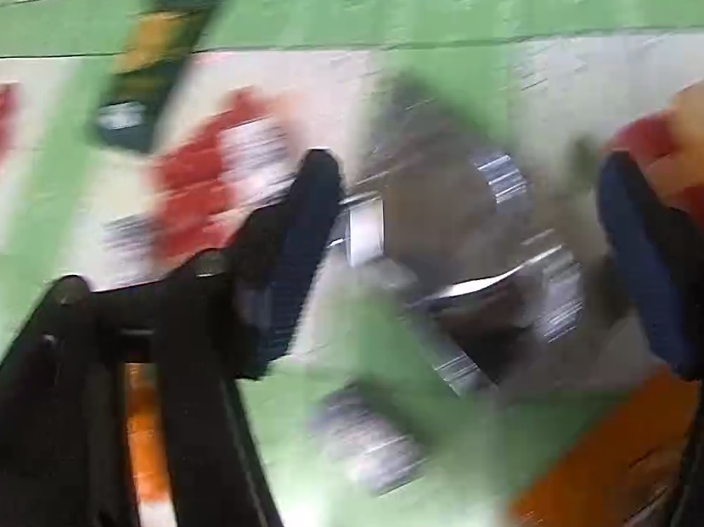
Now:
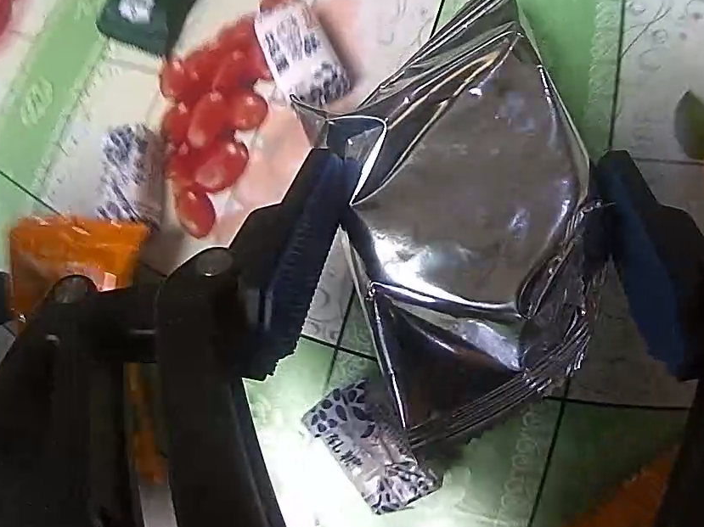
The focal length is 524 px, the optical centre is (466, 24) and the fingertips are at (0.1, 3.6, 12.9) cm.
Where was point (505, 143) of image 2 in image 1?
[431, 190]
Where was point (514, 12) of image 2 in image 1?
[423, 92]
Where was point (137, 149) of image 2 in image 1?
[135, 236]
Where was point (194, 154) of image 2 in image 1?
[185, 235]
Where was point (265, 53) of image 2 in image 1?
[235, 146]
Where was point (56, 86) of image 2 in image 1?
[57, 190]
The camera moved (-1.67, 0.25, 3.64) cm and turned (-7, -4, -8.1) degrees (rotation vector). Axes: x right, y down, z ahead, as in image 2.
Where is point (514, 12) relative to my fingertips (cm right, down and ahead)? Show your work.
Same point in image 1: (423, 92)
Lens distortion: small
With the camera's turn undone = (423, 92) rotated by (7, 4, 8.1) degrees = (455, 24)
Shift in x = 455 - 514 = -59 px
Pixels from centre = 455 - 466 = -11 px
Depth = (focal length * move right - pixels from centre * move ahead) / shift = (524 * (-1.67) - (-11) * 3.64) / (-59) = (-875.08 - (-40.04)) / (-59) = -835.04 / (-59) = 14.2 cm
Right of the camera = (x - centre x) * depth / focal length = (514 - 466) * 14.2 / 524 = 1.3 cm
Down from the camera = (y - centre y) * depth / focal length = (12 - 24) * 14.2 / 524 = -0.3 cm
From the fingertips = (right, down, depth) - fingertips = (1.3, -0.3, 14.2) - (0.1, 3.6, 12.9) = (1.2, -3.9, 1.3) cm
Between the fingers? no
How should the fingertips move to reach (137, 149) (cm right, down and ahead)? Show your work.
Same point in image 1: (135, 236)
Lens distortion: too large to triangulate
Depth by eye: about 14.2 cm
Right of the camera: about -10.7 cm
Down from the camera: about 4.1 cm
From the fingertips = (right, down, depth) - fingertips = (-10.7, 4.1, 14.2) - (0.1, 3.6, 12.9) = (-10.8, 0.5, 1.3) cm
Between the fingers? no
